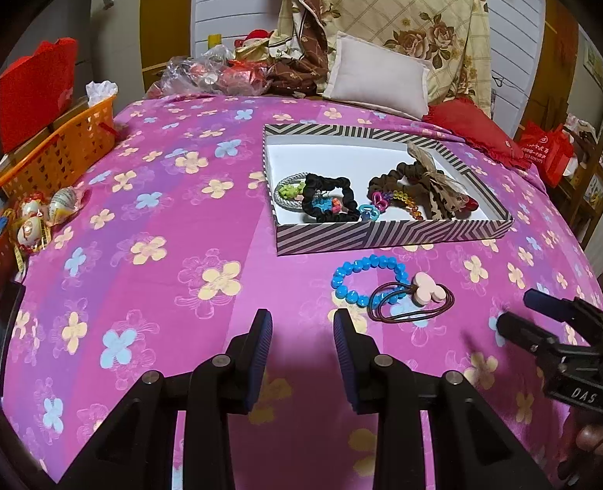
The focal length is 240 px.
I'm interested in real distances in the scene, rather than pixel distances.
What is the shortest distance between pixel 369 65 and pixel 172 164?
2.726 ft

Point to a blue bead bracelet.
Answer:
(366, 279)

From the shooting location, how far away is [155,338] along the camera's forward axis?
14.6 cm

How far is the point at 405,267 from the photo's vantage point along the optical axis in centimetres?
20.3

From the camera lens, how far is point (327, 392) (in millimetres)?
135

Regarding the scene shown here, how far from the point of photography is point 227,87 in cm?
66.7

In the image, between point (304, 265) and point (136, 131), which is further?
point (136, 131)

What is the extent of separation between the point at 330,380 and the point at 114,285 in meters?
0.204

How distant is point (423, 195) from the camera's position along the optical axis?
0.944 ft

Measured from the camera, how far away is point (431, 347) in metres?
0.157

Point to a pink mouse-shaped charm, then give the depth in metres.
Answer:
(426, 291), 0.182 metres

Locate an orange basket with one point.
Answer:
(59, 153)

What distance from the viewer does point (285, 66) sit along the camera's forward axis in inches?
27.24

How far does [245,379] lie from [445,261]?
231mm

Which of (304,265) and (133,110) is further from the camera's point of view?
(133,110)

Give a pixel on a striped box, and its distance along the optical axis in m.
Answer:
[393, 231], 0.205 m

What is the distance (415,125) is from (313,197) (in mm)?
486

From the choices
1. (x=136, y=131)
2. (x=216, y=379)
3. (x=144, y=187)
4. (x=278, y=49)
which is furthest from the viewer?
(x=278, y=49)

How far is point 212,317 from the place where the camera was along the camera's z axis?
0.164m

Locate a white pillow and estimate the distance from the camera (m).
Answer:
(377,81), 0.692 m

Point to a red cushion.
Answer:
(475, 130)

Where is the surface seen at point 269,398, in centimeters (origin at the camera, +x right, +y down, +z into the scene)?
(-2.1, 9.8, 12.9)

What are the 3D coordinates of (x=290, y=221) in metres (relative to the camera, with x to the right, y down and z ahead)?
(-0.011, -0.023, 0.236)
